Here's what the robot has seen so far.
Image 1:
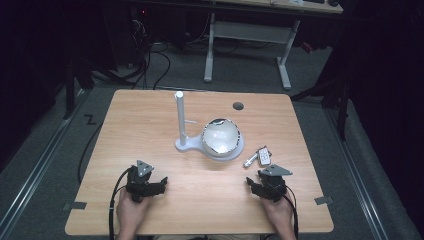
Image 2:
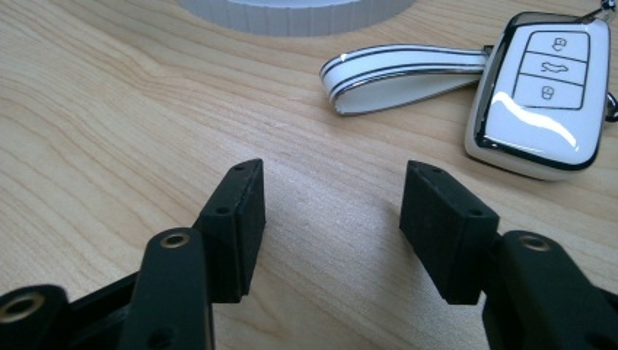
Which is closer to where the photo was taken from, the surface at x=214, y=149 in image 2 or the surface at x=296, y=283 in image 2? The surface at x=296, y=283 in image 2.
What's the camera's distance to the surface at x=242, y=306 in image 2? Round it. 10 cm.
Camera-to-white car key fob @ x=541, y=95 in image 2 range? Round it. 11 cm.
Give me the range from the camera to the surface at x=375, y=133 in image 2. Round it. 13 cm.
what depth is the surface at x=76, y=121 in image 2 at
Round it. 13 cm.
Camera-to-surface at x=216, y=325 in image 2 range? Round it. 9 cm.
